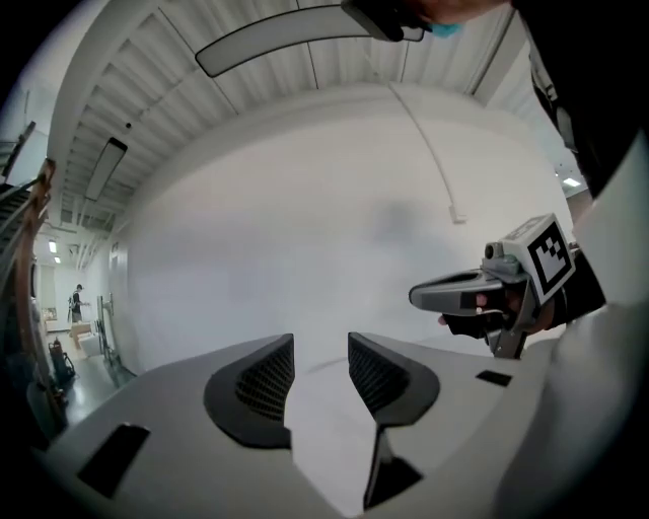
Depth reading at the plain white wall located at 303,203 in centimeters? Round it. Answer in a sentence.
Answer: The depth is 75 centimeters.
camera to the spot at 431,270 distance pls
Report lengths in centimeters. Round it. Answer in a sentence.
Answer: I'd say 63 centimeters.
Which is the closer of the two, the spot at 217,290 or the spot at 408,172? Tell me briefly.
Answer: Closer: the spot at 408,172
